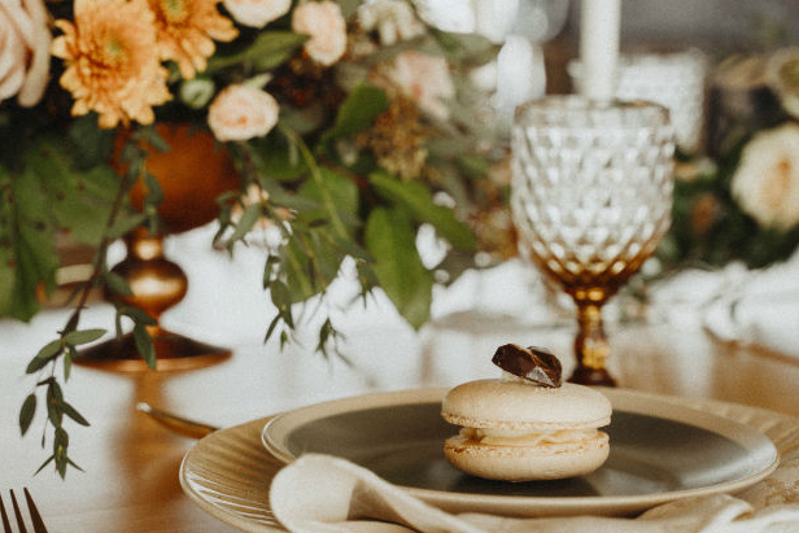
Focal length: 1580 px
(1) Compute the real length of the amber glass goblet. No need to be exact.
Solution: 6 inches.
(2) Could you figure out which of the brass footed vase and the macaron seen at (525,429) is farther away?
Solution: The brass footed vase.
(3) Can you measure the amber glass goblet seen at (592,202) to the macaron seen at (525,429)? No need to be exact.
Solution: 10 inches.
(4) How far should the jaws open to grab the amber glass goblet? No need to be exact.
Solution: 3 inches.
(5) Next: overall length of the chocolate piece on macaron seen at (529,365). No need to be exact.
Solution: 1 inch.
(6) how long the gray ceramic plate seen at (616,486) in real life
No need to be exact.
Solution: 8 inches.
